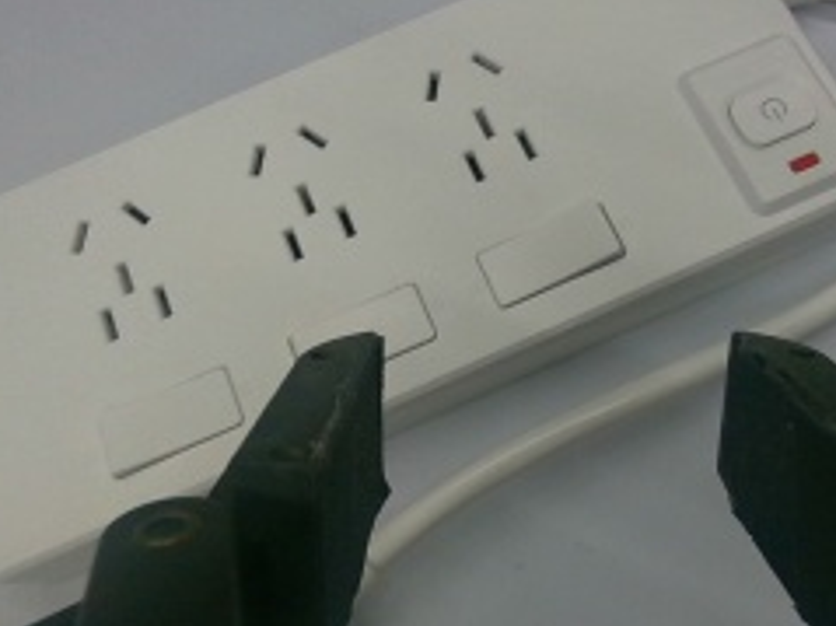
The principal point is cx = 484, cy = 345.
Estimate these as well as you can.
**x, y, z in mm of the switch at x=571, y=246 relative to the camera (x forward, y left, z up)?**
(162, -18, 21)

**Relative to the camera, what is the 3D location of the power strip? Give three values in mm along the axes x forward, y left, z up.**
(168, -2, 36)

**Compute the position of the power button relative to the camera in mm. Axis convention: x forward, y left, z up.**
(165, -62, 51)

